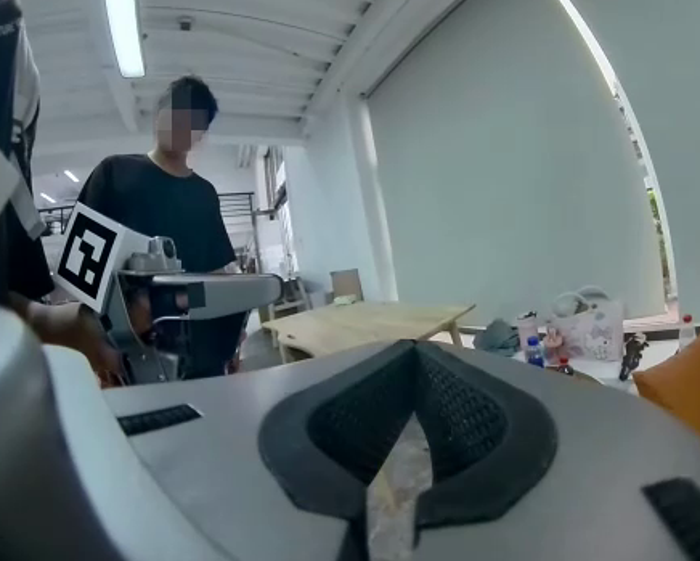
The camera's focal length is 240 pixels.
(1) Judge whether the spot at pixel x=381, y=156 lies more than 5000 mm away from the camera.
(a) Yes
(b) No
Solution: b
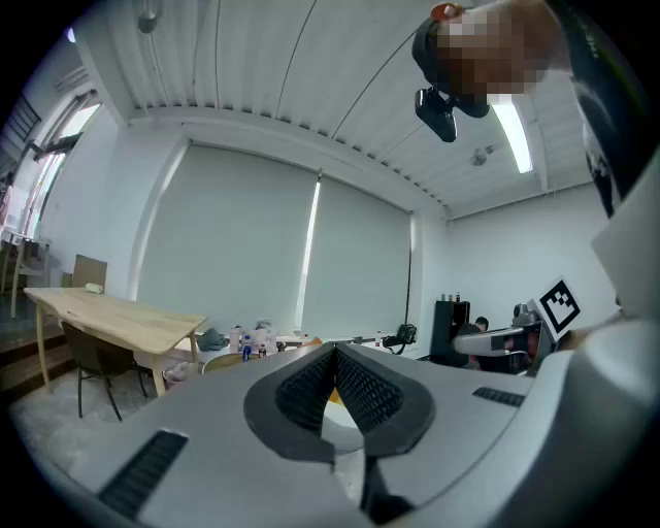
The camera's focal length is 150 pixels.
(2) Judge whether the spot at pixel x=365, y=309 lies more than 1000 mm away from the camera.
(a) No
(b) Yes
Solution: b
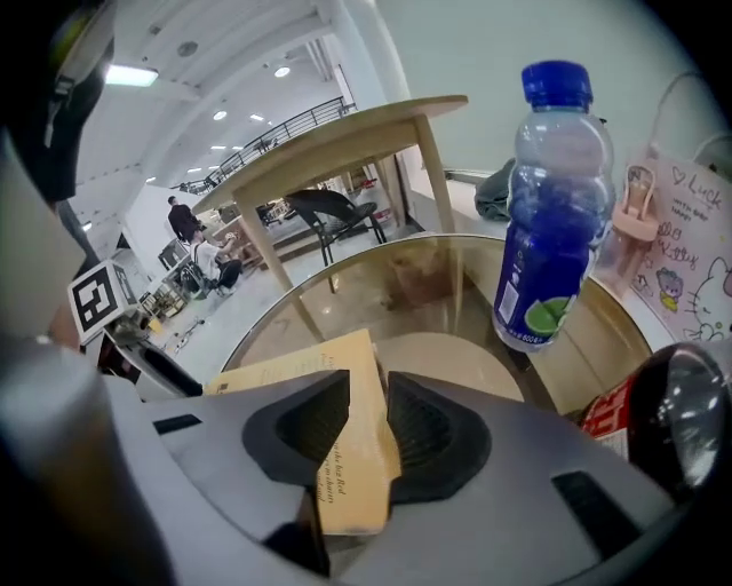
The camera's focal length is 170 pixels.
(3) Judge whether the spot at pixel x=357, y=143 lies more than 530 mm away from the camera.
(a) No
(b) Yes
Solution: a
